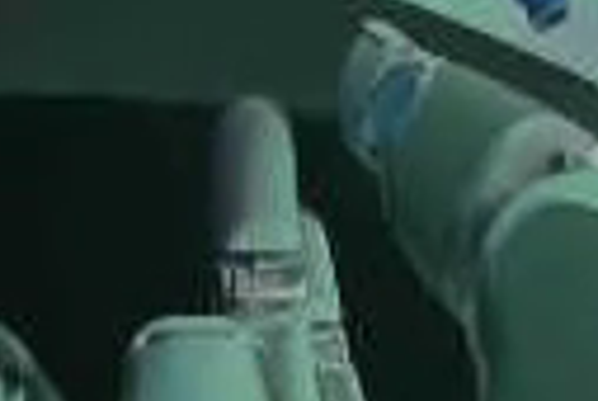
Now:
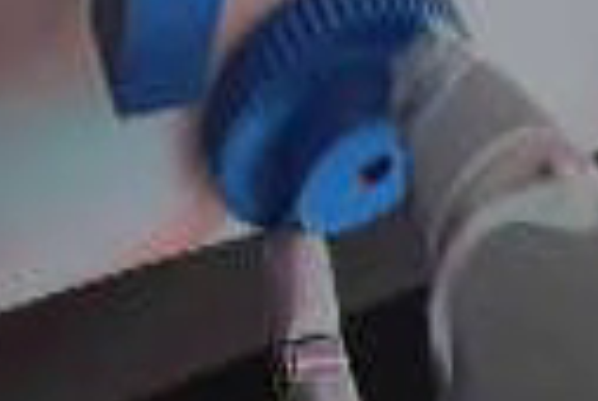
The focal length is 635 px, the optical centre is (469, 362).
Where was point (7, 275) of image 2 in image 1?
out of view
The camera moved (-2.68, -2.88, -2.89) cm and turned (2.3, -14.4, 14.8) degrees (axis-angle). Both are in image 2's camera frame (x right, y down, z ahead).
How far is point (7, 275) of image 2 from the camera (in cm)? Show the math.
Same point in image 1: out of view, so can't triangulate
Depth ≈ 11.8 cm
